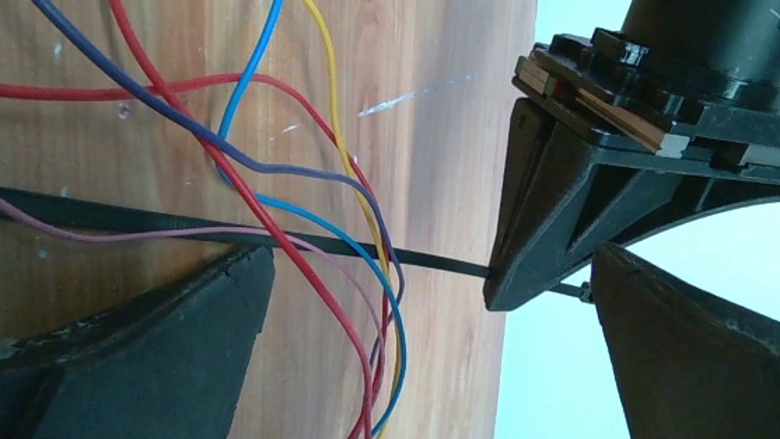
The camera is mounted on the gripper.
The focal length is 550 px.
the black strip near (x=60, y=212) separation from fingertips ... 8.1 cm
